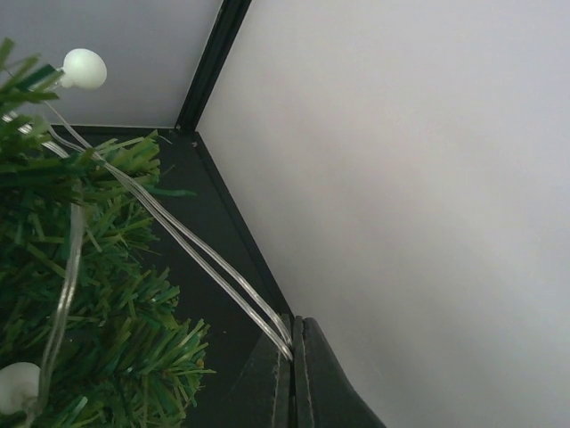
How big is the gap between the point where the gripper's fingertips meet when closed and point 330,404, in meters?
0.040

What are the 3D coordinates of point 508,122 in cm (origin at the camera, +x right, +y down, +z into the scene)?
(20.6, -8.4, 31.3)

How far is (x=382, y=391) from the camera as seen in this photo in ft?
1.508

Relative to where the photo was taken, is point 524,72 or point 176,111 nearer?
point 524,72

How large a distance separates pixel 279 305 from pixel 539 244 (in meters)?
0.346

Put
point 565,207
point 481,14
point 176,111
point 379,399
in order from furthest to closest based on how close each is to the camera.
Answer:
point 176,111, point 379,399, point 481,14, point 565,207

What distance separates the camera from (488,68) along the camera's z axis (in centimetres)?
31.9

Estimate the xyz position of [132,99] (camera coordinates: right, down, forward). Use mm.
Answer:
(-276, -214, 640)

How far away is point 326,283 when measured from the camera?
51.1 centimetres

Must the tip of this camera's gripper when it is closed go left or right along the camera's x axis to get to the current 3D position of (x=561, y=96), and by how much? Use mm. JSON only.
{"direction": "right", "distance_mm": 227}

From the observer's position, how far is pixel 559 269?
0.981 ft

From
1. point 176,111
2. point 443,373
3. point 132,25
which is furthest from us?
point 176,111

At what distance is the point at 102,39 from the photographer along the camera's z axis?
52.6cm

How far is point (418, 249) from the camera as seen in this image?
0.396 m

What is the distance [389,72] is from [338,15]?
110 millimetres

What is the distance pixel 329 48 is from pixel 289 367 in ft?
1.501

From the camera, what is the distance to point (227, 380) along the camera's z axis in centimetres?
42.8

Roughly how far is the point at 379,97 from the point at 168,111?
463mm

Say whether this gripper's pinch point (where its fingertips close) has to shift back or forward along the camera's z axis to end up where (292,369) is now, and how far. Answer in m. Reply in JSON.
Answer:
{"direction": "back", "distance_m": 0.023}

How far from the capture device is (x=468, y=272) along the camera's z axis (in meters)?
0.358

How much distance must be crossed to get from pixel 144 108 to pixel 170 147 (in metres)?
0.114

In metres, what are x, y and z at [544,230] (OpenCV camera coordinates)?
(0.232, 0.013, 0.304)

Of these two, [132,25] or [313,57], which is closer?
[313,57]

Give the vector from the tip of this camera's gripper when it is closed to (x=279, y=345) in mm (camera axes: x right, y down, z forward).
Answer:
(-3, -5, -19)

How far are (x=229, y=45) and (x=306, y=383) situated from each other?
639mm

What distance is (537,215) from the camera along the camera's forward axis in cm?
30.6

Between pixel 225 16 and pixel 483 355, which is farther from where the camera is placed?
pixel 225 16
